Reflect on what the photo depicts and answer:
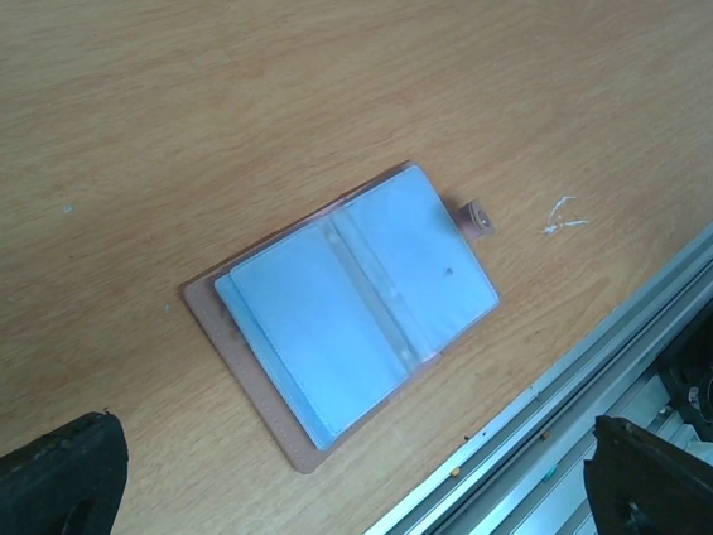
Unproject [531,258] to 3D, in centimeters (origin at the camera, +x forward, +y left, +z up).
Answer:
(32.6, -11.6, 0.6)

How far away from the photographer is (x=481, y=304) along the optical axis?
0.935 feet

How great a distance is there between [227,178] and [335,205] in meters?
0.058

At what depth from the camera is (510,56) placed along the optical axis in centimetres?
35.9

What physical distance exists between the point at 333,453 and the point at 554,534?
149 mm

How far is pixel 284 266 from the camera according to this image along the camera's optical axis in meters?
0.243

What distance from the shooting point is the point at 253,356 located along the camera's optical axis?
9.12 inches

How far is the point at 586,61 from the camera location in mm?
397

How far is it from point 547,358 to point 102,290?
25.8 cm

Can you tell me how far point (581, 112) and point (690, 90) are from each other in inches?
6.45

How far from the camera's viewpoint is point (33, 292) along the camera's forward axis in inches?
7.95

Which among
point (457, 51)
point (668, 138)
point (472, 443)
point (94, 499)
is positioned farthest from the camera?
point (668, 138)

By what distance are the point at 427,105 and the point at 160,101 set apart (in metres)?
0.161

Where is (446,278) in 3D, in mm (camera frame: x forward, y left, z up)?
(280, -51, -6)

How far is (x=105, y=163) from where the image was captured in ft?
0.737

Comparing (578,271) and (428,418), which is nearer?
(428,418)

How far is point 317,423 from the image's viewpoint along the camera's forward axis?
232 mm

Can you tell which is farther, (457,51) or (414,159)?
(457,51)

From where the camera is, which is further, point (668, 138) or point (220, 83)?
point (668, 138)

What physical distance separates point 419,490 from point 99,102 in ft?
0.821

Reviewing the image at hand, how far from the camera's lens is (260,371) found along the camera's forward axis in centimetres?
23.2

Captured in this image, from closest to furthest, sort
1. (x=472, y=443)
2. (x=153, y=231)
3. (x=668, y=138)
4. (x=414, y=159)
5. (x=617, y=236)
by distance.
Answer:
1. (x=153, y=231)
2. (x=472, y=443)
3. (x=414, y=159)
4. (x=617, y=236)
5. (x=668, y=138)

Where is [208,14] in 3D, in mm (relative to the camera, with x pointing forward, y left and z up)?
(263, 79, 136)
